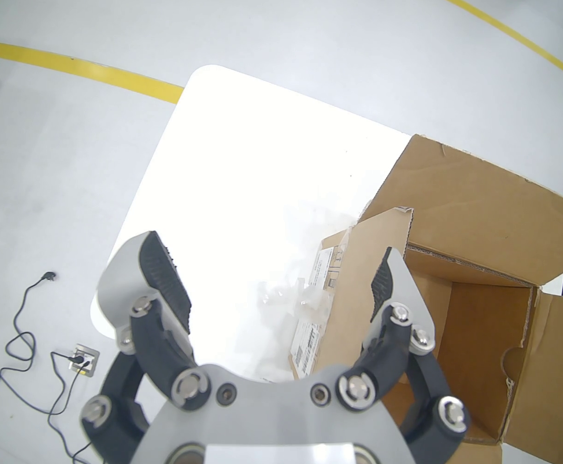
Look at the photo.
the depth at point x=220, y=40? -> Approximately 48.5 in.
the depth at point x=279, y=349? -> Approximately 16.0 in.
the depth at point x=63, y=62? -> Approximately 43.7 in.
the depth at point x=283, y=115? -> Approximately 19.0 in.
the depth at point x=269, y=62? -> Approximately 48.6 in.
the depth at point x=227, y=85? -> Approximately 18.6 in.
